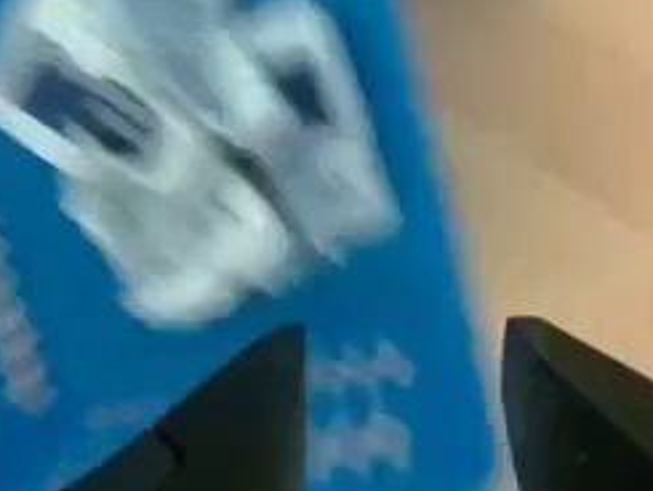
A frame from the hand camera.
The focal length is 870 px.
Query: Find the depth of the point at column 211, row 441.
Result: about 7.1cm
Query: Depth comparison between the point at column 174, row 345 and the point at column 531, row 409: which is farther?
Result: the point at column 174, row 345
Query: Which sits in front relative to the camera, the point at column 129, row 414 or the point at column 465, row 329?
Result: the point at column 465, row 329
